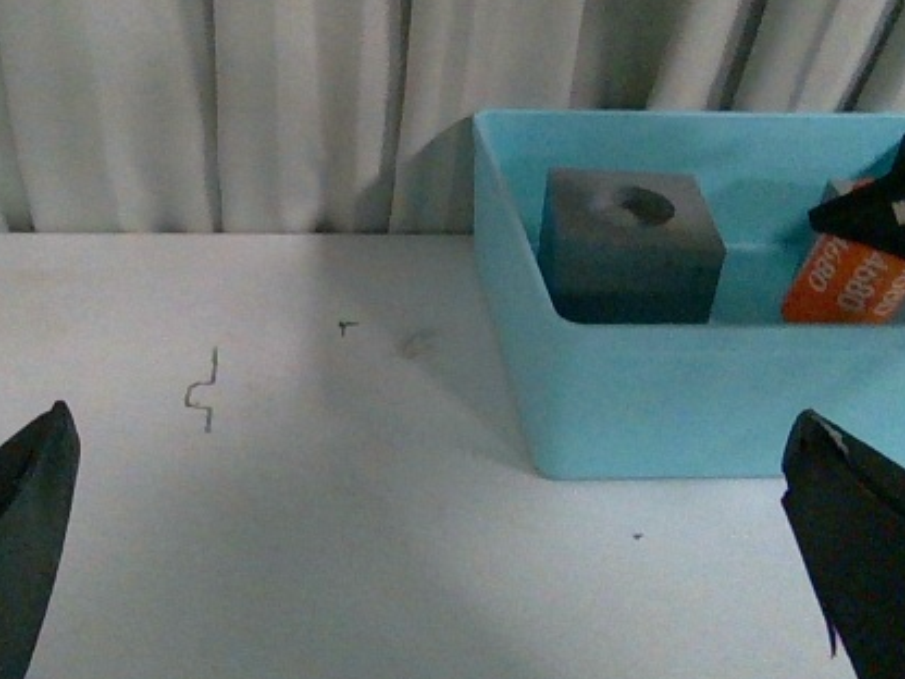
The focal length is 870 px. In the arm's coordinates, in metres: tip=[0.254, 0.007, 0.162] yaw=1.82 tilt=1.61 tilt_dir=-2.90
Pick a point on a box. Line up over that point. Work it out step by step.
Box: pixel (618, 399)
Where the gripper would land: below the picture
Offset right in the picture ≈ 0.130 m
Offset up in the picture ≈ 0.235 m
Picture right, in the arm's axes = (cos(yaw), sin(yaw)) = (cos(1.82), sin(1.82)) = (-0.247, 0.969)
Picture up, in the arm's axes = (-sin(yaw), cos(yaw)) = (-0.969, -0.247)
Move = offset right × picture right + offset up × picture up = 0.130 × (-0.247, 0.969) + 0.235 × (-0.969, -0.247) = (-0.260, 0.068) m
New position = tip + move = (0.254, 0.007) + (-0.260, 0.068) = (-0.006, 0.075) m
Distance to move = √((-0.260)² + 0.068²) = 0.269 m
Already lined up (within 0.02 m)? 0.269 ≥ 0.02, so no
